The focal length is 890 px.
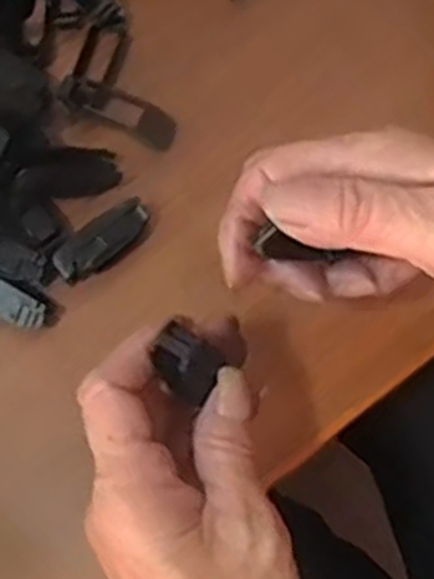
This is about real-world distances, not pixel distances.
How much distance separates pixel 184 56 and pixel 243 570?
0.28 metres

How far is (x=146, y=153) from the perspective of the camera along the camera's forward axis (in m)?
0.42

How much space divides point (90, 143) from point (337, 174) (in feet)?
0.55

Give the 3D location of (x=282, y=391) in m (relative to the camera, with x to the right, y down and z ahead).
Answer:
(0.029, 0.045, 0.388)

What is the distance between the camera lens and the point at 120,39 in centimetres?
44.6

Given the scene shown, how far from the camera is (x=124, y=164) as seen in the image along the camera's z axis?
41.6cm

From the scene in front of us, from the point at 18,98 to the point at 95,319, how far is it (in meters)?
0.11

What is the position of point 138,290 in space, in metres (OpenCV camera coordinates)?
(-0.036, 0.001, 0.405)

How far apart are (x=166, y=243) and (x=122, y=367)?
0.454ft

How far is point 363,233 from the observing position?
10.77 inches

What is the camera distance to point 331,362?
1.286 feet

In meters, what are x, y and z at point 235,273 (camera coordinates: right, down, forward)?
(0.006, -0.005, 0.296)

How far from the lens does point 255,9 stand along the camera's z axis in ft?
1.50

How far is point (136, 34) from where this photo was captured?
0.45 m

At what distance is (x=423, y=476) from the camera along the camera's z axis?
528 mm

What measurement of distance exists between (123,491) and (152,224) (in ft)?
0.58

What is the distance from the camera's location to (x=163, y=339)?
0.934ft
